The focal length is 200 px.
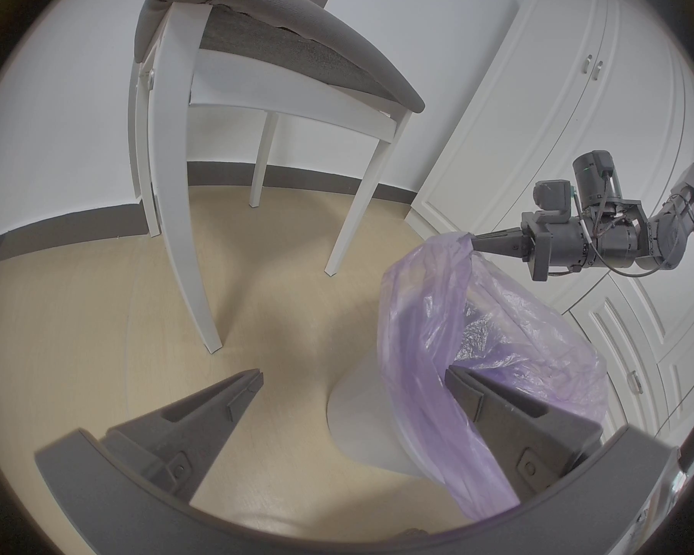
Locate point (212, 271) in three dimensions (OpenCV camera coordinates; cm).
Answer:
(-30.8, -1.3, 40.6)

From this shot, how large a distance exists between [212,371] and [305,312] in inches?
8.74

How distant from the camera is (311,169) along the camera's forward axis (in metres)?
0.788

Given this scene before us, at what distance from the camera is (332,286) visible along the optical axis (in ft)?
1.687

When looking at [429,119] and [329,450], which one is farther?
[429,119]

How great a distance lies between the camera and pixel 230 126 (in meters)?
0.510

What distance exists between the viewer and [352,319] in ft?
1.525

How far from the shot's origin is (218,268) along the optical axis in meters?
0.418

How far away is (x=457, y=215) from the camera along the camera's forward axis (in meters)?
0.760

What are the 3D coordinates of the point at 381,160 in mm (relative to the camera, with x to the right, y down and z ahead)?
(64, -215, 332)

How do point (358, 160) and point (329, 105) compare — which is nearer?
point (329, 105)

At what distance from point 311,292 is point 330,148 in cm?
64.4

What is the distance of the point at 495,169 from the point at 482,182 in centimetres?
7.4

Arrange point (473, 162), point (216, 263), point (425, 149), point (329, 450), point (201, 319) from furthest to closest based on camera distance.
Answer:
point (425, 149)
point (473, 162)
point (216, 263)
point (329, 450)
point (201, 319)

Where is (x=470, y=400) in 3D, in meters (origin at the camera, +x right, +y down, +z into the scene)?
(0.051, 0.051, 0.066)

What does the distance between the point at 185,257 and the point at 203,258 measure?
32.3 centimetres

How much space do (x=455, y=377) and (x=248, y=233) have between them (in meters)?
0.585

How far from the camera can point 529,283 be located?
0.555 metres

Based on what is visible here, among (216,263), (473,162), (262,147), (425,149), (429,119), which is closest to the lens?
(216,263)

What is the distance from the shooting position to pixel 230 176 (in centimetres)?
63.7

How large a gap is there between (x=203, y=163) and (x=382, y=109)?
63.8 centimetres

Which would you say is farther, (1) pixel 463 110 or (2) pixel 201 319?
(1) pixel 463 110

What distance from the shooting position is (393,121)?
0.882 ft
